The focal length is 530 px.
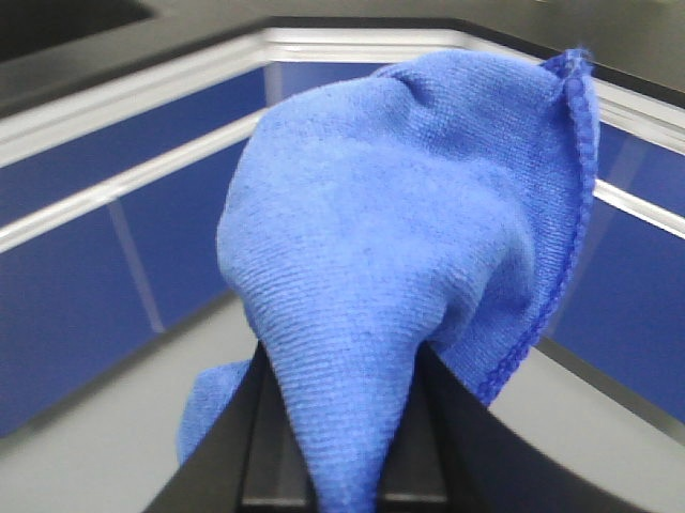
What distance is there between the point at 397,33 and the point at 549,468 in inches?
40.68

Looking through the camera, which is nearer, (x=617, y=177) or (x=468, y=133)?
(x=468, y=133)

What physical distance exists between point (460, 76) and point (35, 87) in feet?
2.750

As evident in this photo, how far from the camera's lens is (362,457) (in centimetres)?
7.9

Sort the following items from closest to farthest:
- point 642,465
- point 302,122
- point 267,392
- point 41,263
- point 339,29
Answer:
point 267,392 < point 302,122 < point 41,263 < point 339,29 < point 642,465

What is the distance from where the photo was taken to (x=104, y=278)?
1047 millimetres

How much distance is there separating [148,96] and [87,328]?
0.492 meters

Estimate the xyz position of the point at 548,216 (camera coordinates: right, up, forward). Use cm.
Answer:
(5.4, 0.6, 13.9)

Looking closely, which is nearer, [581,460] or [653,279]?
[653,279]

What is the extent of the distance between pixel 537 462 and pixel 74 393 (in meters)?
1.324

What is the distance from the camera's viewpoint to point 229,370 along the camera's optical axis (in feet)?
0.463

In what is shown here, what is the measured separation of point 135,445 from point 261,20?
2.917 ft

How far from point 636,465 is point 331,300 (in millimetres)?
1284

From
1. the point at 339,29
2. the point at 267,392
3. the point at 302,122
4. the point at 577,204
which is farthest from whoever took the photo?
the point at 339,29

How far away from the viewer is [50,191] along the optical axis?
0.884m

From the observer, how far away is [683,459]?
1132mm

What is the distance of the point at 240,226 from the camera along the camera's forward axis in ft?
0.351

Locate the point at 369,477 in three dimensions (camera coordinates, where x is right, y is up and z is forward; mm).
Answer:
(4, -35, 78)

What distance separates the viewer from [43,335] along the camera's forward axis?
3.316 ft

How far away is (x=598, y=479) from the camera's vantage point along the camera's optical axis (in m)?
1.088

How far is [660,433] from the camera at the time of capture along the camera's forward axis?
46.25 inches

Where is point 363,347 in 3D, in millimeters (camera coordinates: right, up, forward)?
(4, -19, 90)

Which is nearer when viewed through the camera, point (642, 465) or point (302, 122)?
point (302, 122)
